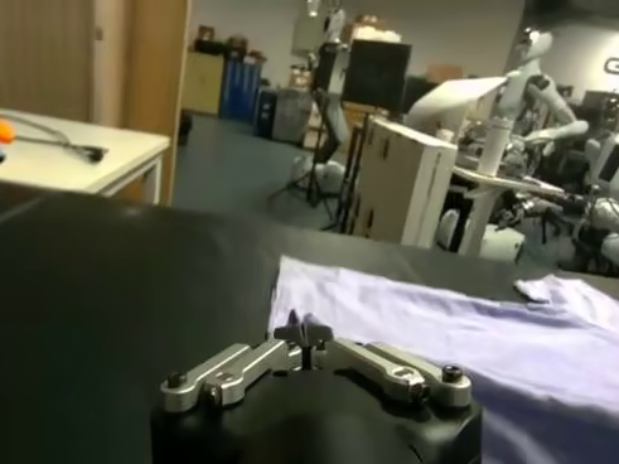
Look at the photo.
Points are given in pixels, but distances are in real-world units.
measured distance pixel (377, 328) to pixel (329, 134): 3.55 m.
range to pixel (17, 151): 0.76 m.
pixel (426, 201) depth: 1.37 m.
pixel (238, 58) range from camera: 7.17 m.
